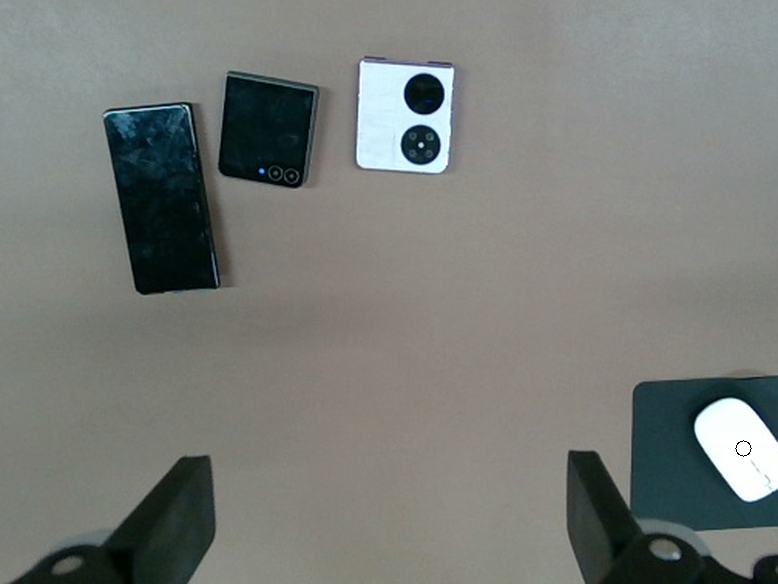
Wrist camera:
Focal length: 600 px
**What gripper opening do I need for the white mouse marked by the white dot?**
57mm

